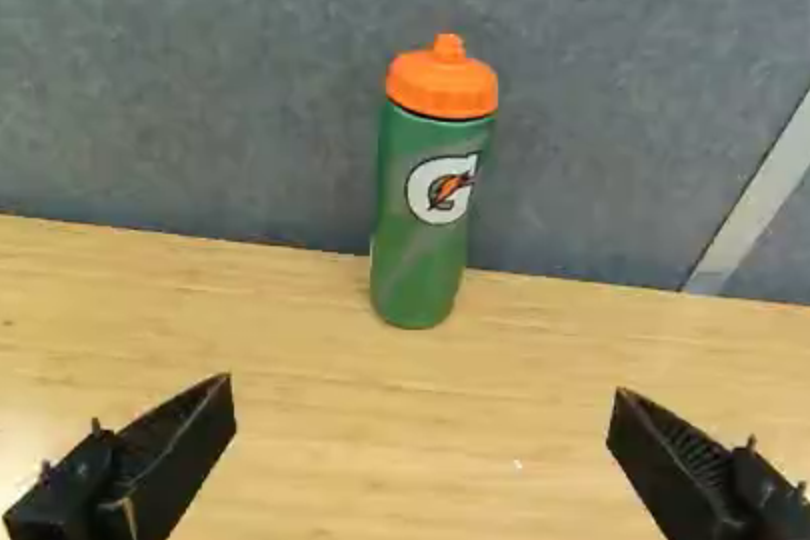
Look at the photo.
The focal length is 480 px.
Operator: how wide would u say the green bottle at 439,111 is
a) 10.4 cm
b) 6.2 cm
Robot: b
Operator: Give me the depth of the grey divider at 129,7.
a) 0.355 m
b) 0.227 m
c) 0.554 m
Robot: a
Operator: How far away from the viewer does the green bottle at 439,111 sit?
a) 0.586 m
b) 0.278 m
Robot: b
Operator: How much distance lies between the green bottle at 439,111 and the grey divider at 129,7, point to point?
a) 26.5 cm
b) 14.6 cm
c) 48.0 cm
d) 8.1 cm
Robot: a
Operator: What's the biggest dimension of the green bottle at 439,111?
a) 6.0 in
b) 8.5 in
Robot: b
